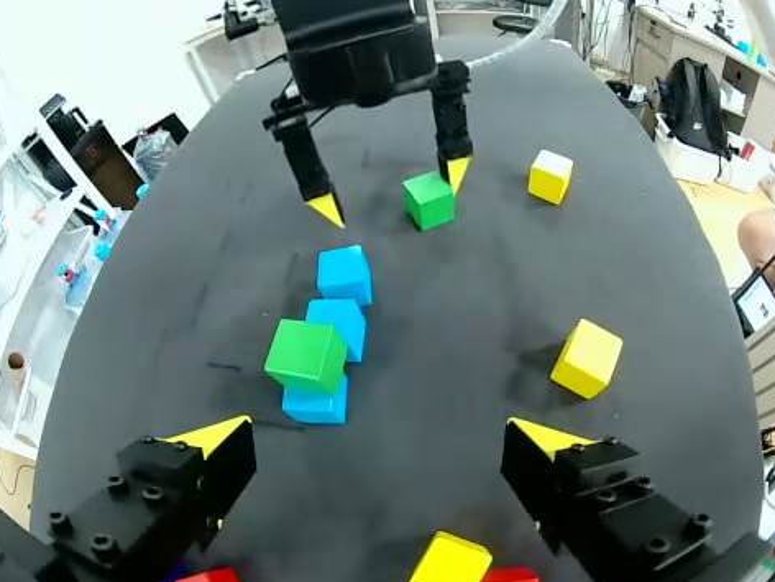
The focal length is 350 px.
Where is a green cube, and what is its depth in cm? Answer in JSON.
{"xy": [307, 351], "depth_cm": 16.5}
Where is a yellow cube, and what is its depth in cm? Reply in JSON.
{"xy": [588, 355], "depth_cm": 16.1}
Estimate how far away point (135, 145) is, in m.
1.56
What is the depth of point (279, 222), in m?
0.31
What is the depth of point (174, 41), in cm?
178.8
